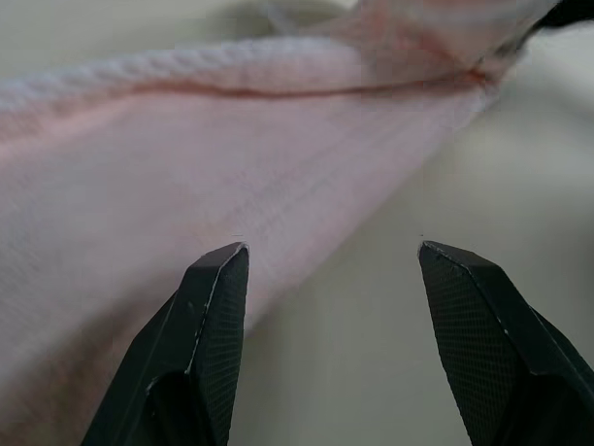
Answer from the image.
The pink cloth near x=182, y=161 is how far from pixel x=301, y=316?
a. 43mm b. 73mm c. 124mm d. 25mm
b
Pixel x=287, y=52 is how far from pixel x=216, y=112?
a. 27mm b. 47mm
b
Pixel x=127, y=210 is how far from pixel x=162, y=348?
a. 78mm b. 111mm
a
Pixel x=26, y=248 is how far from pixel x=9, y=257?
5mm
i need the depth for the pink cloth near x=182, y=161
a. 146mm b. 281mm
a
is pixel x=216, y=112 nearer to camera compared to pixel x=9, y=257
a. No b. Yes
a
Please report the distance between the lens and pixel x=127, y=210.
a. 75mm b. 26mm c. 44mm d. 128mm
d
